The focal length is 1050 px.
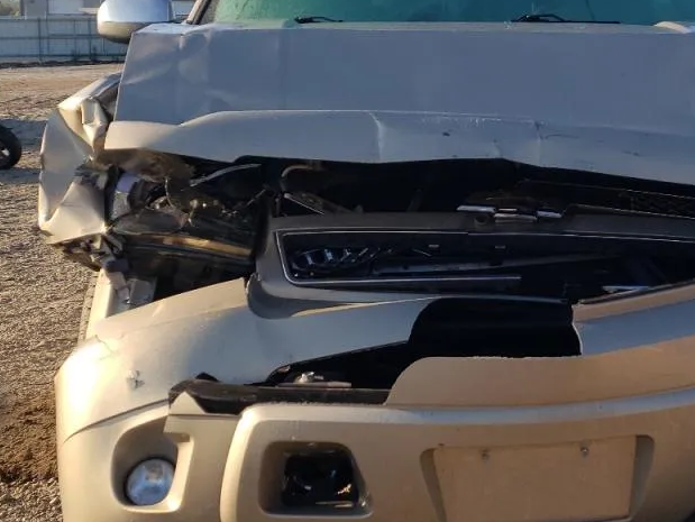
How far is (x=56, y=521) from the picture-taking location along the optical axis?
3.05 m

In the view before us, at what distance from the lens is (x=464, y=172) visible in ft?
8.30

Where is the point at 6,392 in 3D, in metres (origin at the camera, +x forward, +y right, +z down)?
(4.24, -1.31, 0.50)

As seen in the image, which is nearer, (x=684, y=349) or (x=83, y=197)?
(x=684, y=349)

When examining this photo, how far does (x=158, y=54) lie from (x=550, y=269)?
1098 mm

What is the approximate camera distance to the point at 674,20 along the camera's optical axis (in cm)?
339

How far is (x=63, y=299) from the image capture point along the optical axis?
562 cm

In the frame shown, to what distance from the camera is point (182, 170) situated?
8.41 ft

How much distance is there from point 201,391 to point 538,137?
90cm

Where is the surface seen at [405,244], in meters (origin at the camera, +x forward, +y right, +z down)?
(2.37, 0.13, -0.04)

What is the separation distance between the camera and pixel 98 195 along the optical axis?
2559mm

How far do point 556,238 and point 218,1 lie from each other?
5.99ft

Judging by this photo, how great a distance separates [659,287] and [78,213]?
53.3 inches

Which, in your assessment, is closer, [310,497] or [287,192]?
[310,497]

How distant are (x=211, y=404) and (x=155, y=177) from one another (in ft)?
2.55

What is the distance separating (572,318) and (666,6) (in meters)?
1.85

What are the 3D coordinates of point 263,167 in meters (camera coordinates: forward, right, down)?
(2.62, -0.21, -0.23)

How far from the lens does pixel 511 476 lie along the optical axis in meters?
2.02

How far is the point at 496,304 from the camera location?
226cm

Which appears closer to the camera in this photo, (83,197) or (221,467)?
(221,467)

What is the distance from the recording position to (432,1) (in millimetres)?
3552
